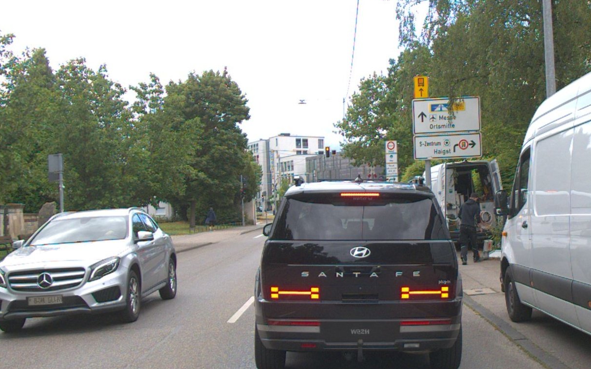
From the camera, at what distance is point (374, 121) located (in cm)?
6321

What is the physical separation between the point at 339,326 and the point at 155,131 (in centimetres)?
3138

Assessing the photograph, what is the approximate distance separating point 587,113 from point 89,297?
6.99 meters

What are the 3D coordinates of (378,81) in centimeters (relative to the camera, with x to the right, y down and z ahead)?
(665, -796, 6339)

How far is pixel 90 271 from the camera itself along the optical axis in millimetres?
10759

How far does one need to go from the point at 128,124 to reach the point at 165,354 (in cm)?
2624

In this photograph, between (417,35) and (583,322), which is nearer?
(583,322)

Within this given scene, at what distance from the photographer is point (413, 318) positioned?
6.32m

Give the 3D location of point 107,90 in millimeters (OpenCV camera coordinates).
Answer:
(-7895, -3740, 34054)

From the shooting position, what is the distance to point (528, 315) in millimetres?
9633

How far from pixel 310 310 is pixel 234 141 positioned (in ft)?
177

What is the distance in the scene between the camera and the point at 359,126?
216 ft

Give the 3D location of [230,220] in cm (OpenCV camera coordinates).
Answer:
(-594, 311, 7315)

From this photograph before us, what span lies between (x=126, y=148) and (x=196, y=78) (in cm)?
2835

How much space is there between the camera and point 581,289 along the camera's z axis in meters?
6.99

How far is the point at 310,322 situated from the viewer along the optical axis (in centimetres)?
645

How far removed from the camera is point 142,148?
1328 inches

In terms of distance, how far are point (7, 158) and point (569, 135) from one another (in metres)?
18.8

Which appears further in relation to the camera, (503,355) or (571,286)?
(503,355)

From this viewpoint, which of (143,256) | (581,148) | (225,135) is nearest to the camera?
(581,148)

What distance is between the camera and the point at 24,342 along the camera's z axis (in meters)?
9.85

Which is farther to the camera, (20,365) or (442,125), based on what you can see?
(442,125)

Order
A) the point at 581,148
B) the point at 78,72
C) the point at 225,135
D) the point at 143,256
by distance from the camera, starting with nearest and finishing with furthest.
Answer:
the point at 581,148
the point at 143,256
the point at 78,72
the point at 225,135
